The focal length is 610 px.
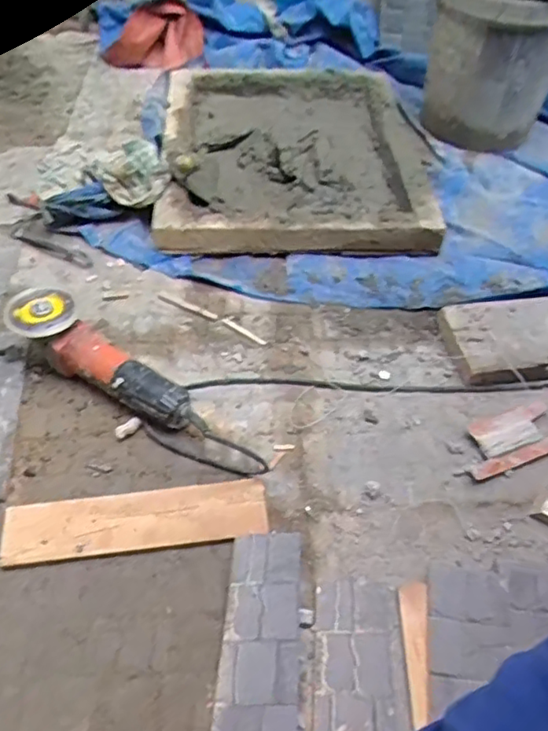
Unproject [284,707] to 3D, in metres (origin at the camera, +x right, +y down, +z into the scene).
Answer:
(0.010, 0.327, 0.563)

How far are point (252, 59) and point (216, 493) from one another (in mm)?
1184

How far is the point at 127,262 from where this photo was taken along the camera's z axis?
103.2 cm

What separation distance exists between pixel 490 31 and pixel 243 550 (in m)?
1.04

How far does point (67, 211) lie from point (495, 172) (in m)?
0.84

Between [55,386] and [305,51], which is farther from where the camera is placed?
[305,51]

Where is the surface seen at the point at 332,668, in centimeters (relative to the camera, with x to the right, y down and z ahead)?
(5.9, 30.7, 59.6)

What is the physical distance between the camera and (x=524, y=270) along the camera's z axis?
1.05 m

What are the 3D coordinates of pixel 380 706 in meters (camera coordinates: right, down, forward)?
(0.104, 0.336, 0.576)

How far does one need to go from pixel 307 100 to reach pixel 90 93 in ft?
1.65

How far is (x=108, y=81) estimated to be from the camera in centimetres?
148.6

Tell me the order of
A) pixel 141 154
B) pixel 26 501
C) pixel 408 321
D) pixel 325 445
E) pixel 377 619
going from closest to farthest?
1. pixel 377 619
2. pixel 26 501
3. pixel 325 445
4. pixel 408 321
5. pixel 141 154

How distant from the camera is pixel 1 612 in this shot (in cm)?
63.4

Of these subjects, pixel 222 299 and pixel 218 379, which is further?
pixel 222 299

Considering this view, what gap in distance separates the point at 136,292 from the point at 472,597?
67.0 centimetres

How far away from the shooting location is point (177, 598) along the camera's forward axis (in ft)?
2.12

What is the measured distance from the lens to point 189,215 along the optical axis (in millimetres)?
1028

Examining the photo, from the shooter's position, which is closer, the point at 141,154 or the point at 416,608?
the point at 416,608

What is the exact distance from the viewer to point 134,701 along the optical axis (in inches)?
22.84

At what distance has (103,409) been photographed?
829 millimetres

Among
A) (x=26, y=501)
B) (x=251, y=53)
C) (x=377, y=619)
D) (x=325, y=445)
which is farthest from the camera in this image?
(x=251, y=53)

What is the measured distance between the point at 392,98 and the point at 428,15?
35.7 cm

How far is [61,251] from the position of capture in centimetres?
104.6
